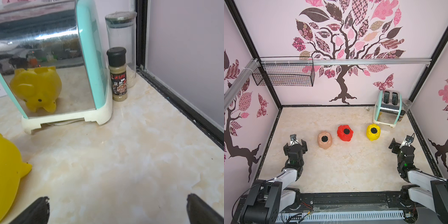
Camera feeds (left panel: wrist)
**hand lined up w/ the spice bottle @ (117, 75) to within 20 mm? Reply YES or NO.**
NO

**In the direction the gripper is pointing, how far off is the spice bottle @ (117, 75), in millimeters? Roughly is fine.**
264

